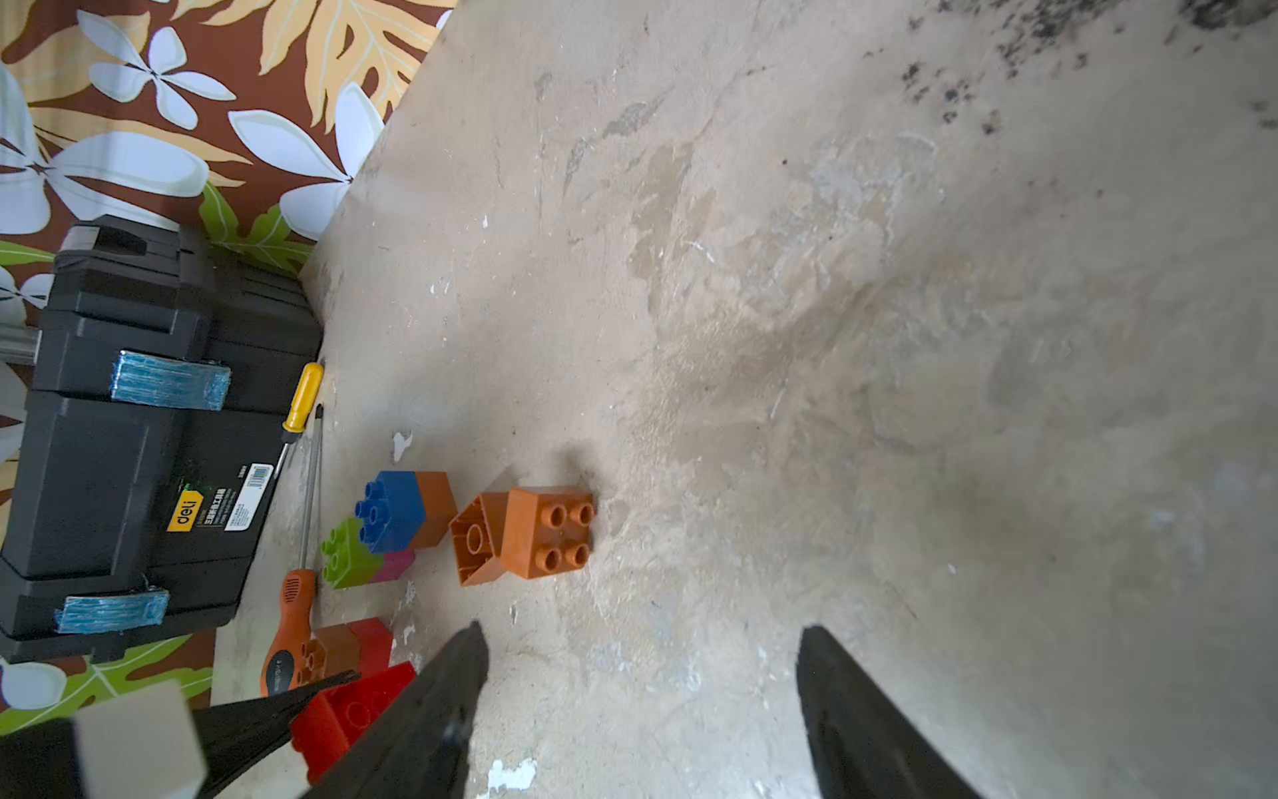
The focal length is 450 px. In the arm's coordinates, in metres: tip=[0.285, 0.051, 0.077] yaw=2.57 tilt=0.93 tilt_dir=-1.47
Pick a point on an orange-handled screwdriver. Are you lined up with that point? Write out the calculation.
Orange-handled screwdriver: pixel (289, 622)
Going straight down, the gripper lands at: (773, 602)
Offset right in the picture ≈ -0.418 m
Offset up in the picture ≈ -0.066 m
Picture right, in the arm's axes = (cos(yaw), sin(yaw)) = (cos(2.57), sin(2.57)) = (-0.841, 0.541)
Picture up, in the arm's axes = (-sin(yaw), cos(yaw)) = (-0.541, -0.841)
Move = offset right × picture right + offset up × picture up = -0.418 × (-0.841, 0.541) + (-0.066) × (-0.541, -0.841) = (0.387, -0.171) m
Goal = tip + move = (0.285, 0.051) + (0.387, -0.171) = (0.672, -0.120) m
Distance to move = √(0.387² + (-0.171)²) = 0.423 m
Lined up (within 0.02 m)? 0.423 ≥ 0.02, so no
